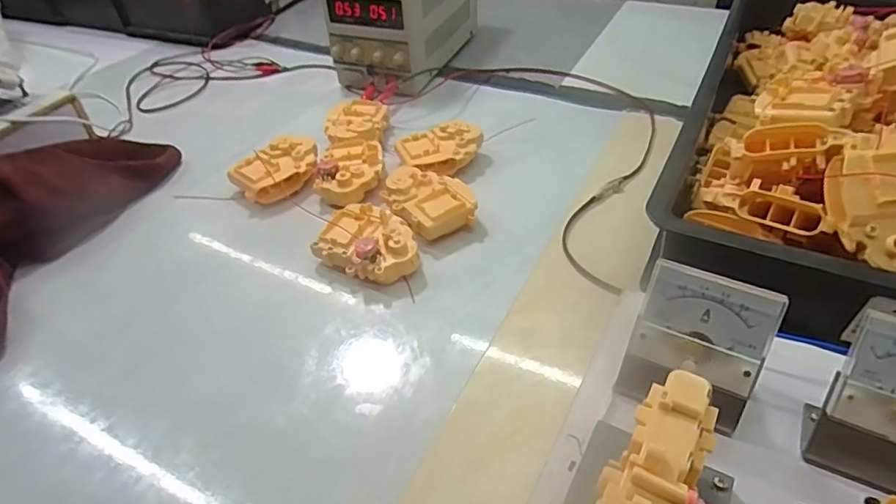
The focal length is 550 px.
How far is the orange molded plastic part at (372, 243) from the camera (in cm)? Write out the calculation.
Edge pixels: (310, 246), (418, 246)
Actual size ≈ 10.1 cm
Size in the image = 418 − 310 = 108 px
Distance = focal length × actual size / size in the image = 550 × 10.1 / 108 = 51.4 cm
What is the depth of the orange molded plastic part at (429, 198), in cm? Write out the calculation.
Edge pixels: (382, 199), (476, 199)
Actual size ≈ 9.7 cm
Size in the image = 476 − 382 = 94 px
Distance = focal length × actual size / size in the image = 550 × 9.7 / 94 = 56.8 cm
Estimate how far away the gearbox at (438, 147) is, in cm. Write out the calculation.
Edge pixels: (402, 162), (483, 133)
Actual size ≈ 9.9 cm
Size in the image = √((483 − 402)² + (162 − 133)²) = 86 px
Distance = focal length × actual size / size in the image = 550 × 9.9 / 86 = 63.3 cm
